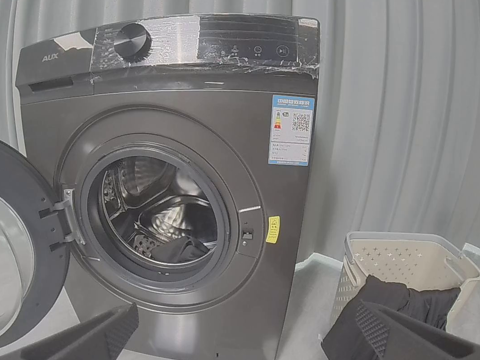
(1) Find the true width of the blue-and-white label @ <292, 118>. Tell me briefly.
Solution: I'd say 6.6 cm.
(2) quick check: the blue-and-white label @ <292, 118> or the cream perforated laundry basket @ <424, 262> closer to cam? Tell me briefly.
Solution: The blue-and-white label, I think.
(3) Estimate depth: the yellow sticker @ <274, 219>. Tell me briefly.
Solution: Its depth is about 41.1 cm.
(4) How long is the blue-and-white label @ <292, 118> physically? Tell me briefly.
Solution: 11.0 cm end to end.
